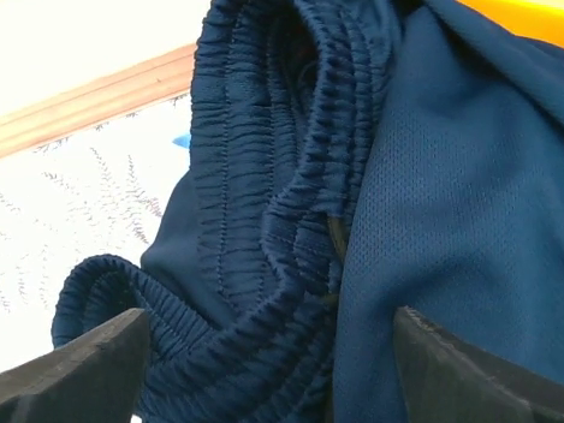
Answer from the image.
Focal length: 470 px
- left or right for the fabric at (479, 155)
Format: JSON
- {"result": "right"}
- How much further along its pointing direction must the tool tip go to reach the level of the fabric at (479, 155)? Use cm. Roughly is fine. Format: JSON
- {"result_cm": 4}
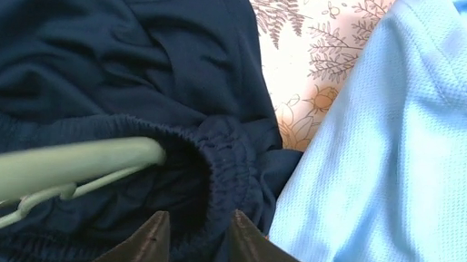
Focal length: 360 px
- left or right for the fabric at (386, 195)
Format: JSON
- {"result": "right"}
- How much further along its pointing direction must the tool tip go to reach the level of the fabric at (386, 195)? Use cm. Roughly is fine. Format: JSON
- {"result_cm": 3}
